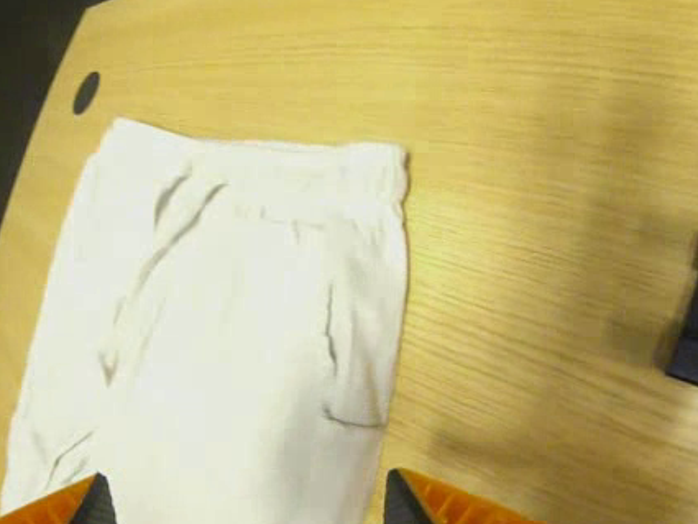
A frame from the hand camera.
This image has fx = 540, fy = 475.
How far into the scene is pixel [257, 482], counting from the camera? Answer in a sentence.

Relative to the camera, pixel [257, 482] sits at a depth of 23.9 centimeters.

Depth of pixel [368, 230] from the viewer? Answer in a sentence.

In this image, the depth of pixel [368, 230] is roughly 24.7 centimeters.

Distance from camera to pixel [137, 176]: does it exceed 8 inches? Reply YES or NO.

YES.

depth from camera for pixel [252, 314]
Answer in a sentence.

Relative to the camera, pixel [252, 314] sits at a depth of 26.8 centimeters.

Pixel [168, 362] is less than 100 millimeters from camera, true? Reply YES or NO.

NO.

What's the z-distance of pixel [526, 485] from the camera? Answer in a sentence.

From the viewpoint of this photo, pixel [526, 485] is 18.1 centimeters away.

